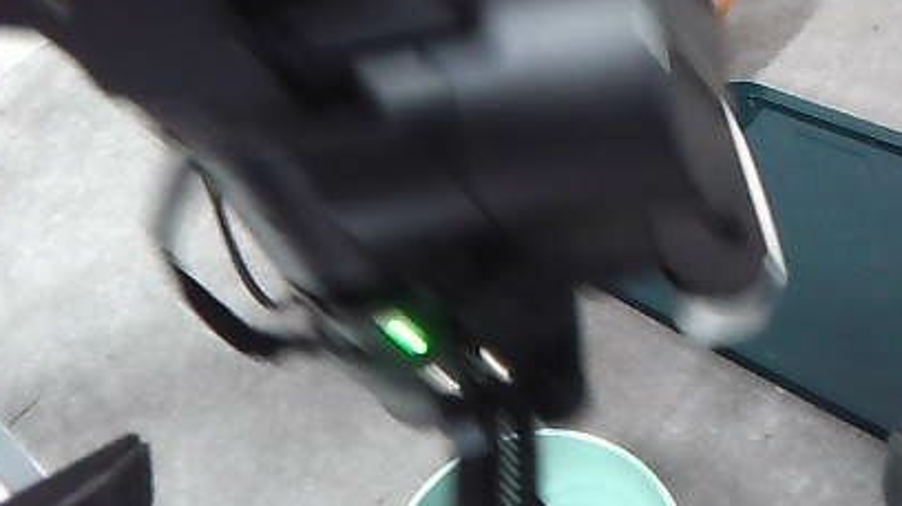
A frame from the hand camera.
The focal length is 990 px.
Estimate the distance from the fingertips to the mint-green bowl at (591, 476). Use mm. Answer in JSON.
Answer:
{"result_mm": 303}
